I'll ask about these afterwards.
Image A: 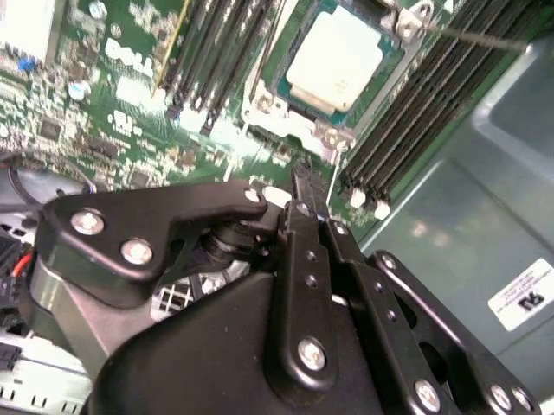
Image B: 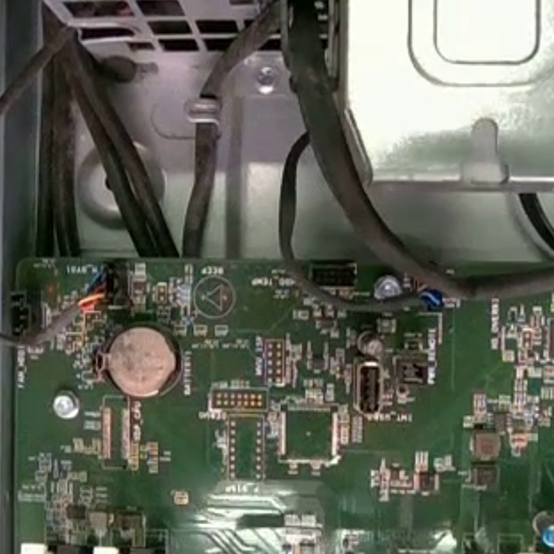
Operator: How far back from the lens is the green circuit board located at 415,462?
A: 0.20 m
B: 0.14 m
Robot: A
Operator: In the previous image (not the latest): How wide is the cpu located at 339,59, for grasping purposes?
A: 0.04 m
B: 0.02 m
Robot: A
